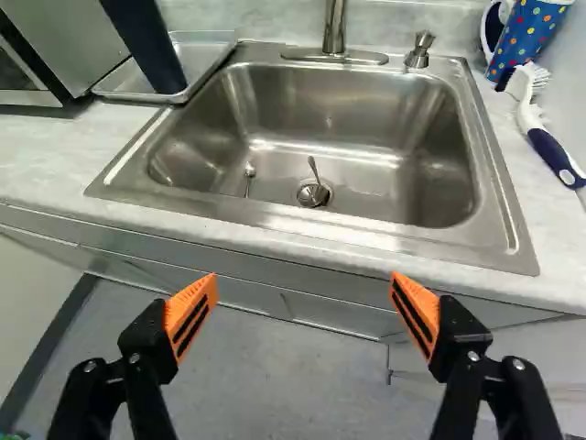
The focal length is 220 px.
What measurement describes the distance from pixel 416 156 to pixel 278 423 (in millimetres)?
1081

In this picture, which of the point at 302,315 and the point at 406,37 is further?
the point at 302,315

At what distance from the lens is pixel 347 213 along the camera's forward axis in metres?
0.557

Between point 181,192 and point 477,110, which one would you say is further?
point 477,110

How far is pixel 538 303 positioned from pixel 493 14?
0.552 metres

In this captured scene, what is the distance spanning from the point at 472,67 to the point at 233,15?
605mm

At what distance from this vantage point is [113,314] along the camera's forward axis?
3.488 feet

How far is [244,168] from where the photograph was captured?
631 millimetres

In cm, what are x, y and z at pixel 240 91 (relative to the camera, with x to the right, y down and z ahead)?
(-16.0, -36.3, 57.5)

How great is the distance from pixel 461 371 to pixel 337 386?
1027mm

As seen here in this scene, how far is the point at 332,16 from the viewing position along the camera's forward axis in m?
0.443

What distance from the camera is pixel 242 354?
990 millimetres

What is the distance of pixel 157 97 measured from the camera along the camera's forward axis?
1.427 ft

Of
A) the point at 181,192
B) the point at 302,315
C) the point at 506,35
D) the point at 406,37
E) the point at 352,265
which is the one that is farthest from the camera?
the point at 302,315

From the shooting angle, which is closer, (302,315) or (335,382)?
(302,315)

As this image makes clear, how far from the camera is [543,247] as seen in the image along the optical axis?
0.260 m

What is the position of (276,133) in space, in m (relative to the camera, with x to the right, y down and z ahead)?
(-0.075, -0.288, 0.661)

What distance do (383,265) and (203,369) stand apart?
3.437 feet

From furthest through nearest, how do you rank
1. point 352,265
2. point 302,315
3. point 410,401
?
point 410,401 > point 302,315 > point 352,265

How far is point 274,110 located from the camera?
61.3 cm

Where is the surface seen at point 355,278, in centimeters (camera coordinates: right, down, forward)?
(7.4, 6.7, 29.6)

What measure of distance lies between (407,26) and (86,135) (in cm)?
73.7

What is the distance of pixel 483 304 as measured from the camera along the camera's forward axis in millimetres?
279
